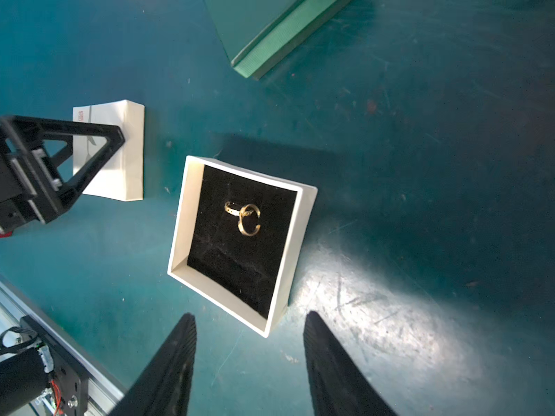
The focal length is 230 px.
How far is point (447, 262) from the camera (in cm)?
12.0
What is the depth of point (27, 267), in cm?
39.4
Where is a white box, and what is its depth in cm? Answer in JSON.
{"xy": [179, 270], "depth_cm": 18.1}
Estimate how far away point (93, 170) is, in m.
0.196
